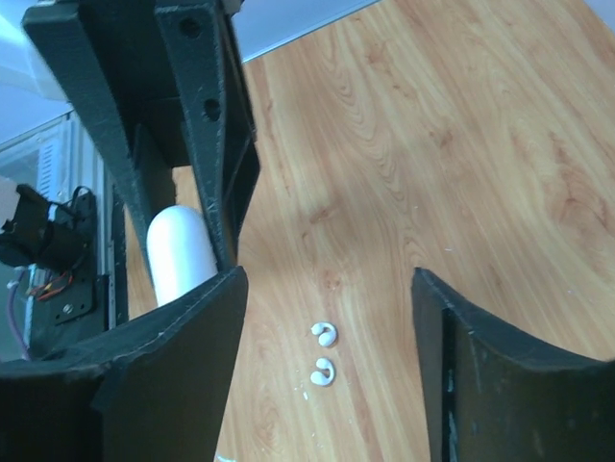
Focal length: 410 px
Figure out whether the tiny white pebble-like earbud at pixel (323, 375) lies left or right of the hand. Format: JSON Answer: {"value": "left"}
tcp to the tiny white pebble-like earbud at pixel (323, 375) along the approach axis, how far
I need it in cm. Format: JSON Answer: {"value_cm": 7.8}
